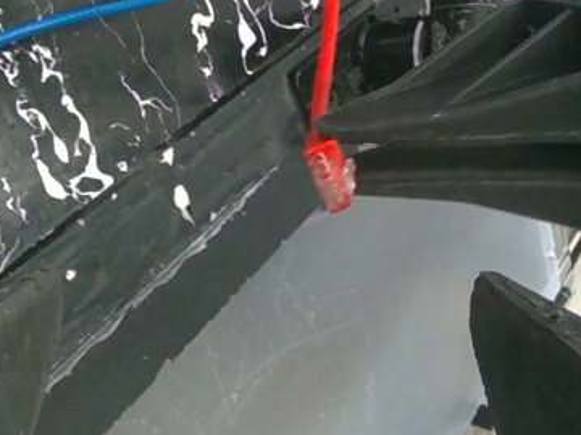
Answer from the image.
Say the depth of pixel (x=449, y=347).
76.3cm
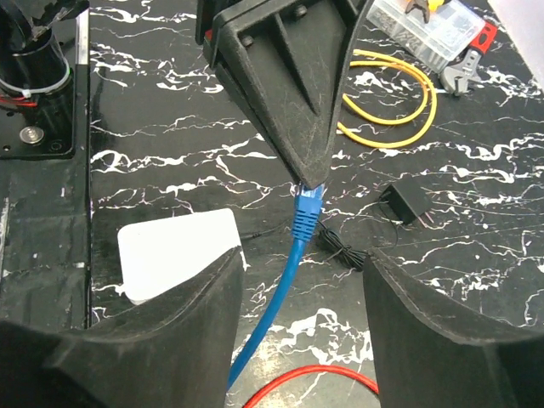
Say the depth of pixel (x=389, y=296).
9.6cm
